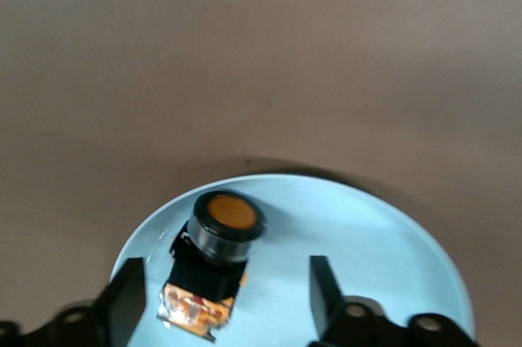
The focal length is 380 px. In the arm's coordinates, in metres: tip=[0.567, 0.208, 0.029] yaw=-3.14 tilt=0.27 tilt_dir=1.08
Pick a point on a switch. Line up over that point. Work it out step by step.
Switch: at (213, 267)
Spot straight below the gripper: (230, 262)
Gap right in the picture: about -0.009 m
Gap up in the picture: about -0.005 m
Picture right, in the arm's axes = (cos(yaw), sin(yaw)) = (cos(-3.14), sin(-3.14)) = (-1.000, -0.002)
Picture up, in the arm's axes = (-sin(yaw), cos(yaw)) = (0.002, -1.000)
Move = gap right * picture right + gap up * picture up = -0.009 * (-1.000, -0.002) + (-0.005) * (0.002, -1.000) = (0.009, 0.005) m
Target = tip + move = (0.567, 0.208) + (0.009, 0.005) = (0.576, 0.213) m
Distance to move = sqrt(0.009^2 + 0.005^2) = 0.010 m
Lined up before moving (within 0.02 m)? 0.010 < 0.02, so yes
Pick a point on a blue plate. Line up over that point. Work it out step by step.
Blue plate: at (376, 261)
Spot straight below the gripper: (230, 262)
Gap right in the picture: about 0.070 m
Gap up in the picture: about -0.015 m
Picture right, in the arm's axes = (cos(yaw), sin(yaw)) = (cos(-3.14), sin(-3.14)) = (-1.000, -0.002)
Picture up, in the arm's axes = (-sin(yaw), cos(yaw)) = (0.002, -1.000)
Move = gap right * picture right + gap up * picture up = 0.070 * (-1.000, -0.002) + (-0.015) * (0.002, -1.000) = (-0.070, 0.015) m
Target = tip + move = (0.567, 0.208) + (-0.070, 0.015) = (0.497, 0.223) m
Distance to move = sqrt((-0.070)^2 + 0.015^2) = 0.072 m
Lined up before moving (within 0.02 m)? 0.072 >= 0.02, so no
